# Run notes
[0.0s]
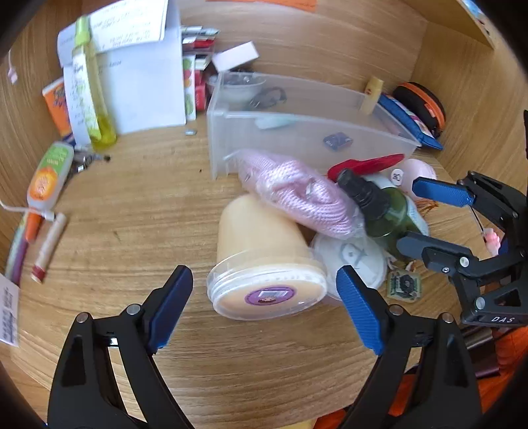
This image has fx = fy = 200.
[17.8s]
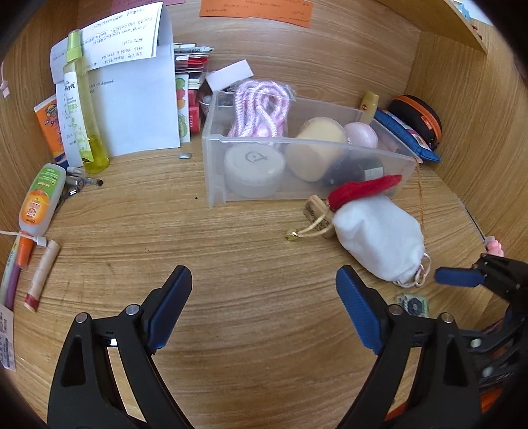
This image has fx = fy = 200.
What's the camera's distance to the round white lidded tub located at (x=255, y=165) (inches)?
Approx. 6.8 inches
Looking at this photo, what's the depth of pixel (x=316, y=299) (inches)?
Approx. 5.7 inches
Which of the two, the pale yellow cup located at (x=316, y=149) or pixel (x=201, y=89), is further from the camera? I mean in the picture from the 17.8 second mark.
Pixel (x=201, y=89)
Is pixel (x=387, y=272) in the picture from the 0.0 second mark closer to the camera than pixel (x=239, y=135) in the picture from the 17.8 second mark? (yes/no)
Yes
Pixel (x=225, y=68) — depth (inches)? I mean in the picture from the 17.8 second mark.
Approx. 9.9 inches
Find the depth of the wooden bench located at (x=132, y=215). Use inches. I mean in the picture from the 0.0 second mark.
Approx. 6.6 inches
